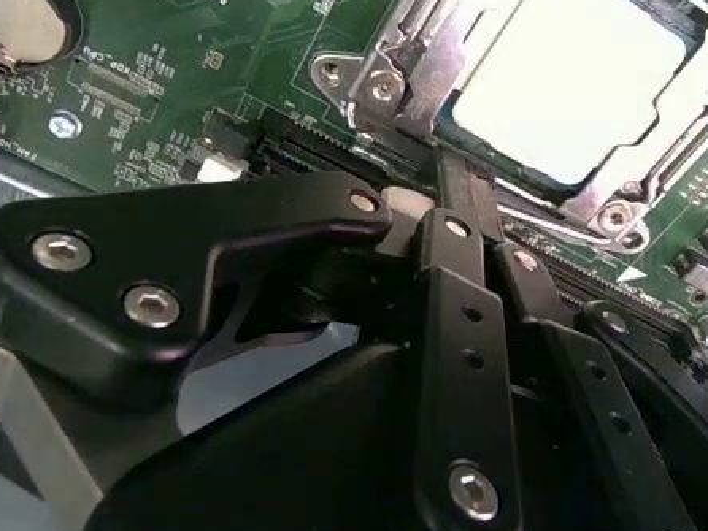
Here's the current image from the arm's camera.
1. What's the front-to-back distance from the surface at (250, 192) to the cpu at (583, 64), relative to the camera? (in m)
Roughly 0.036 m.
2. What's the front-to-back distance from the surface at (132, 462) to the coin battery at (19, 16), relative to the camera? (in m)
Roughly 0.074 m.
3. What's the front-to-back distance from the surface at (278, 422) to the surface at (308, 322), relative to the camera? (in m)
Roughly 0.039 m.
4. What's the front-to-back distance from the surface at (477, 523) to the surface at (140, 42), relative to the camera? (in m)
Roughly 0.089 m.
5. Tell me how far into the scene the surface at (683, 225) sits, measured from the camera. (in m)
Roughly 0.167 m.
